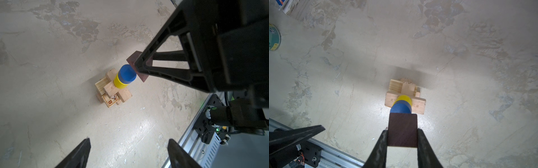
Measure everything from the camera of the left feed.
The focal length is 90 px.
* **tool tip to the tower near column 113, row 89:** 10.7 cm
